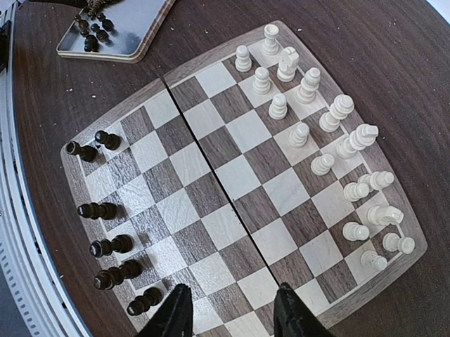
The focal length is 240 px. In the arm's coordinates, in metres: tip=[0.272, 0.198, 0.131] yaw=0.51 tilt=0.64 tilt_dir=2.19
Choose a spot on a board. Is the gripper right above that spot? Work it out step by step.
Board: pixel (246, 214)
Going straight down, the gripper lands at: (241, 258)
Offset right in the picture ≈ 0.004 m
Offset up in the picture ≈ 0.037 m
Picture right, in the arm's axes = (cos(yaw), sin(yaw)) = (cos(0.51), sin(0.51)) = (0.873, 0.488)
Picture up, in the arm's axes = (-sin(yaw), cos(yaw)) = (-0.488, 0.873)
Move = offset right × picture right + offset up × picture up = 0.004 × (0.873, 0.488) + 0.037 × (-0.488, 0.873) = (-0.015, 0.034) m
Target = tip + move = (0.272, 0.198) + (-0.015, 0.034) = (0.257, 0.232) m
Distance to move = √((-0.015)² + 0.034²) = 0.037 m
Lined up (within 0.02 m)? 0.037 ≥ 0.02, so no
